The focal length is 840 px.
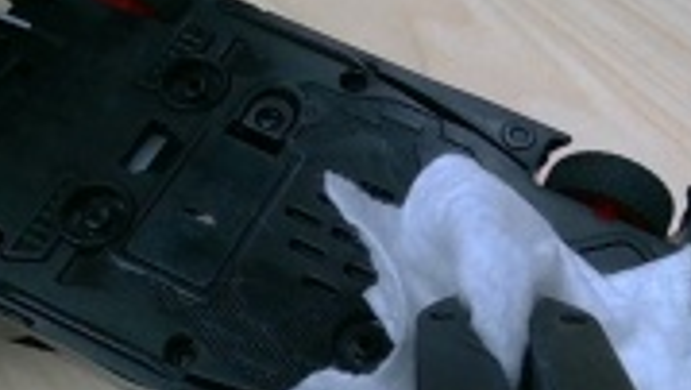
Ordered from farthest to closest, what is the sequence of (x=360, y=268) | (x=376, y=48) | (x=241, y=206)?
(x=376, y=48), (x=241, y=206), (x=360, y=268)

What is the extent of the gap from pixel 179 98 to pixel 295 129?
20mm

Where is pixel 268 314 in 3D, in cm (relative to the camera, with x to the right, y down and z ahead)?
(-1.0, 1.6, 10.9)

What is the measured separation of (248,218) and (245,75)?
2.7 cm

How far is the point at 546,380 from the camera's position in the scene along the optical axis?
78 millimetres

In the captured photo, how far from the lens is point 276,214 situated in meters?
0.13

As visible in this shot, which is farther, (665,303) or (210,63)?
(210,63)

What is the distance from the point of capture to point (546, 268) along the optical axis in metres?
0.10

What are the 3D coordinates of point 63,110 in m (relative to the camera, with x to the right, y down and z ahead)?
(-0.046, -0.013, 0.144)

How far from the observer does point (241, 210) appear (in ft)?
0.44

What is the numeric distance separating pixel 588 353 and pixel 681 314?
2.7cm

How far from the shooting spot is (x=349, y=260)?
0.372 ft

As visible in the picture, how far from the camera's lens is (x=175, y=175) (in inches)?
5.42

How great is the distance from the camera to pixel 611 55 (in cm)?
19.3

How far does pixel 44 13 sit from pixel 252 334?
7.7cm

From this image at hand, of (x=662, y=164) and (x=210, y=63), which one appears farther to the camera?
(x=662, y=164)

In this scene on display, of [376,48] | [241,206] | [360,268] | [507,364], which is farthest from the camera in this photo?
[376,48]

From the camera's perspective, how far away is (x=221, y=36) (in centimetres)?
15.1

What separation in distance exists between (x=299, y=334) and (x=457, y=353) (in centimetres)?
2.8

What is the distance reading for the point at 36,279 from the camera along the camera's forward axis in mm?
129

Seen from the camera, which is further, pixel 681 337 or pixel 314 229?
pixel 314 229

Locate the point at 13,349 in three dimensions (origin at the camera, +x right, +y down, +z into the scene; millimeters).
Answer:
(-61, 29, 157)

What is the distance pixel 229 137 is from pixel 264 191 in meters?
0.01
